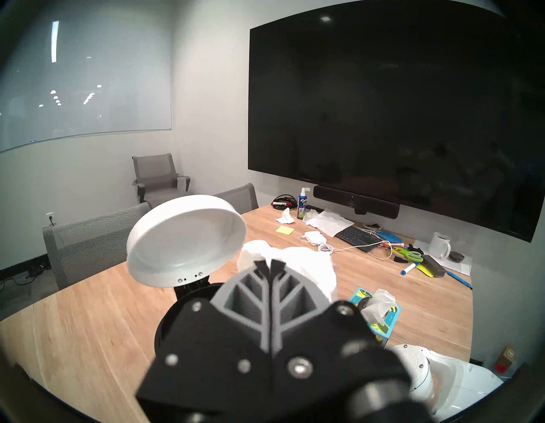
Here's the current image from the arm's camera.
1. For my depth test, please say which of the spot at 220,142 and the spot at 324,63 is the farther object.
The spot at 220,142.
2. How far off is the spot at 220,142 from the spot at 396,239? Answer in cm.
Roughly 158.8 cm.
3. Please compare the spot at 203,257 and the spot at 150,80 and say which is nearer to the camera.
The spot at 203,257.
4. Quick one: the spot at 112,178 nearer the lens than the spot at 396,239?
No.
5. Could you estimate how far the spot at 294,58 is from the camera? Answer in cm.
Roughly 107.5 cm.
